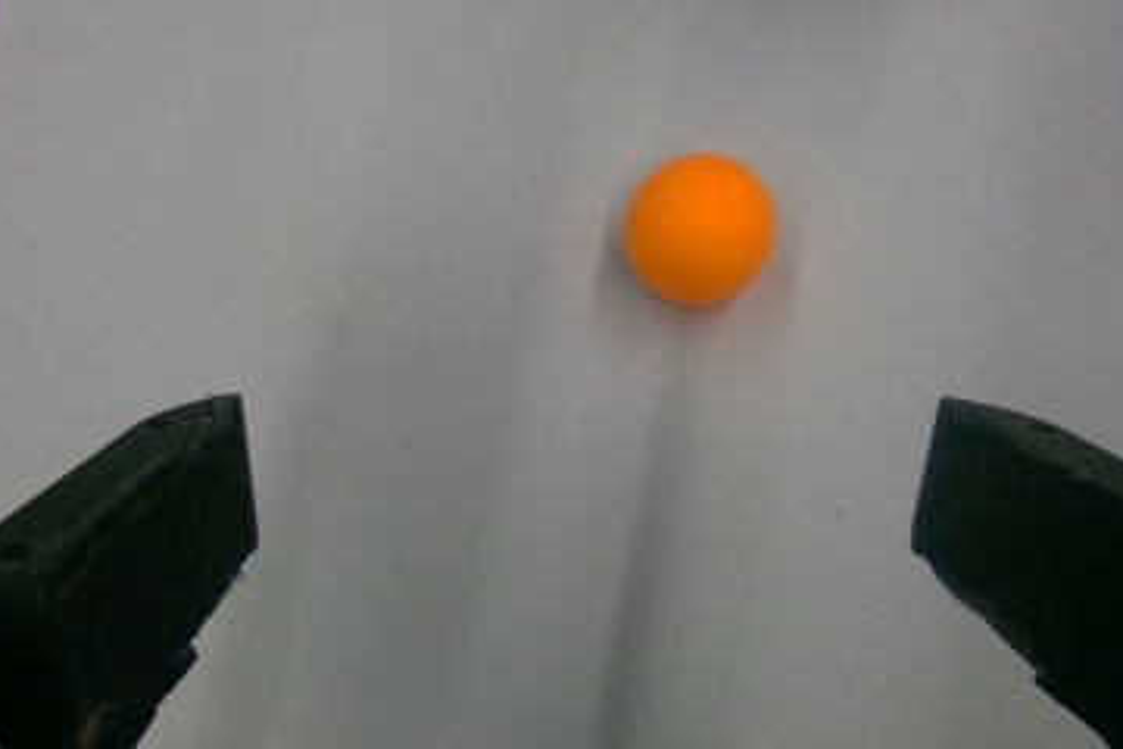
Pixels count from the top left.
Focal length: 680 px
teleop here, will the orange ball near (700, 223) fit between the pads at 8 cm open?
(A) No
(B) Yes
B

